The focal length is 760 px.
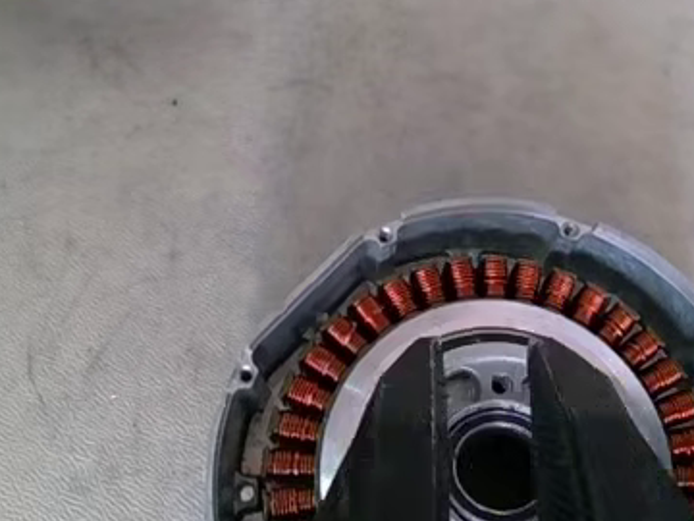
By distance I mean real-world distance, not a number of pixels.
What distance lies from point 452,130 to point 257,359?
80 mm

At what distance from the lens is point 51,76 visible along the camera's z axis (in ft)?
0.601

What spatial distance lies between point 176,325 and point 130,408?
0.061 ft

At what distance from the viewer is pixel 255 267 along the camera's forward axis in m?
0.165

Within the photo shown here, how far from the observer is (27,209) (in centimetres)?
17.1

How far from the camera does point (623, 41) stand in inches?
7.29

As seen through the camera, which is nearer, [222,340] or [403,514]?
[403,514]

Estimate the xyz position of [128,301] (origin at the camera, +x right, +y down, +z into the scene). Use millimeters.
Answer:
(-45, 9, 162)

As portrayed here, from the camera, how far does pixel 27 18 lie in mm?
190

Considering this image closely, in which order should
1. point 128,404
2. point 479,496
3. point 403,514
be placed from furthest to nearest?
point 128,404 → point 479,496 → point 403,514

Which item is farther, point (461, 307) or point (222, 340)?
point (222, 340)

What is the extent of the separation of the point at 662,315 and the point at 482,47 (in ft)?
0.318

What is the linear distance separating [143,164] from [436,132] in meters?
0.067

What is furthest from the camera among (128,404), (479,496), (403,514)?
(128,404)

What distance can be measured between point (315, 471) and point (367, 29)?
119 millimetres

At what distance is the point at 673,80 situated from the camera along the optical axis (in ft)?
0.592

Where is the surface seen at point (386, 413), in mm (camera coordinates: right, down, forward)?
(4, 16, 79)

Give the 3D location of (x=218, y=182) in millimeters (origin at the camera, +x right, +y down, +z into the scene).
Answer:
(-28, -17, 172)

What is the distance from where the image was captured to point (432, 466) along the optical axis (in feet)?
0.235

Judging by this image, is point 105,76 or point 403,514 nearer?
point 403,514

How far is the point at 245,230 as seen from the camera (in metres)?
0.168

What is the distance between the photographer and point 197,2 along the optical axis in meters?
0.190
